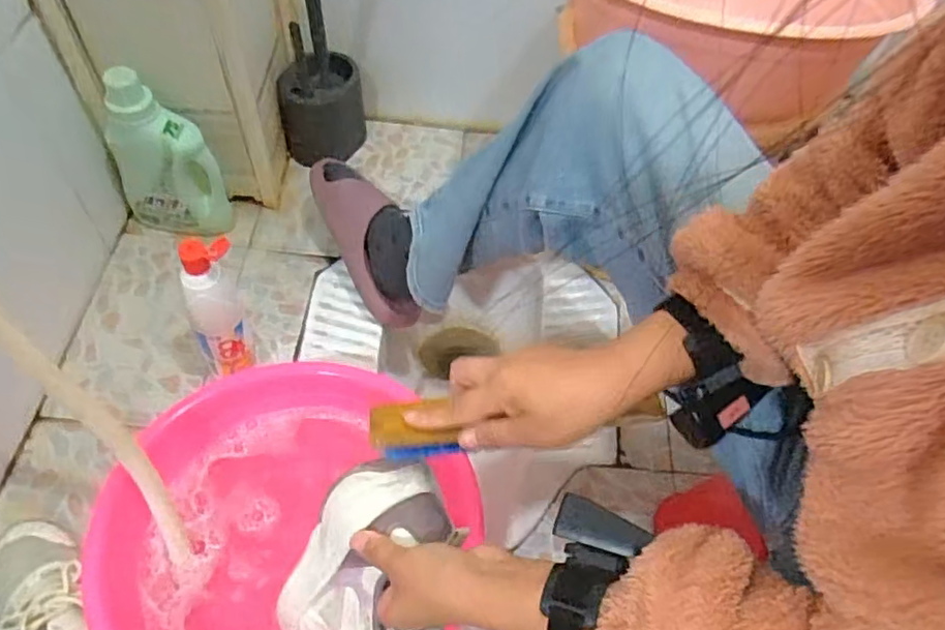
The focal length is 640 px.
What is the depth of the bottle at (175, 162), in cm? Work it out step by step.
Edge pixels: (129, 68), (185, 234)
Actual size ≈ 23.2 cm
Size in the image = √((185 - 129)² + (234 - 68)²) = 175 px
Distance = focal length · actual size / size in the image = 640 · 23.2 / 175 = 84.8 cm
